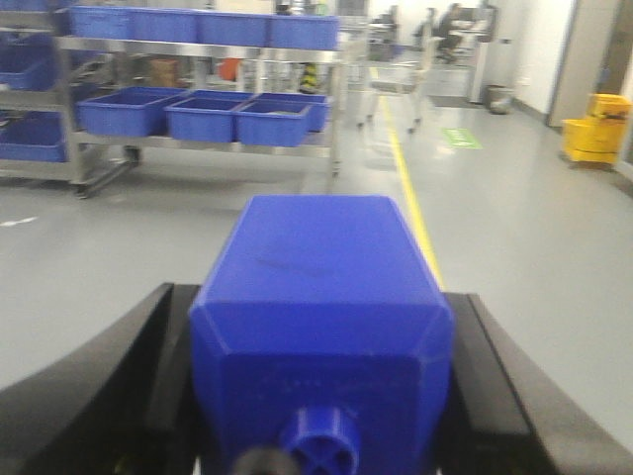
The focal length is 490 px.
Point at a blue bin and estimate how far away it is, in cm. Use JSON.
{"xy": [291, 32], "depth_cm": 238.4}
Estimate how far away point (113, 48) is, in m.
2.48
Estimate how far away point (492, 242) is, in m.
2.47
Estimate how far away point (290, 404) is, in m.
0.08
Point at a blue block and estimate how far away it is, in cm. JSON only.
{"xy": [321, 319], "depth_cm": 7.9}
